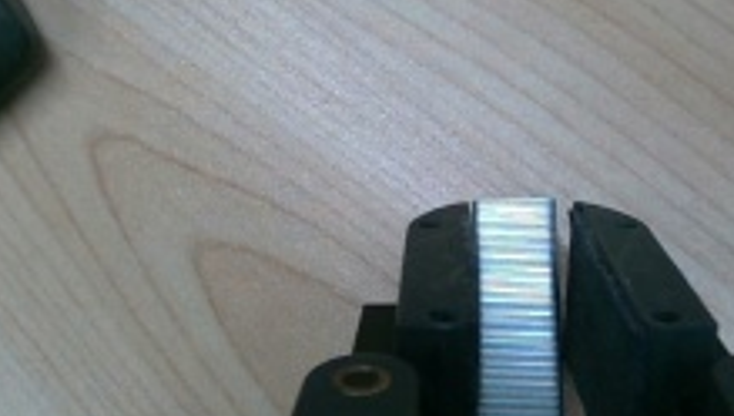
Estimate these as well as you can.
**Question:** Which would the camera see as farther away: pixel <427, 125> or pixel <316, 394>?
**Answer:** Pixel <427, 125>

**Question:** how far away is pixel <407, 109> from the camera in this shot
**Answer:** 12.7cm

**Question:** Tell me the distance from the viewpoint to pixel <269, 313>.
**Answer:** 12.2cm

**Question:** Range to pixel <316, 323>?
**Answer:** 12.0cm

**Question:** How far is pixel <299, 102> away from pixel <75, 135>?
**Answer:** 4.1cm

**Question:** is pixel <75, 135> closer than 5.5cm to the camera
Yes or no?
**Answer:** No

**Question:** Does the gap between the lens and pixel <299, 102> exceed 7cm? Yes or no?
**Answer:** Yes

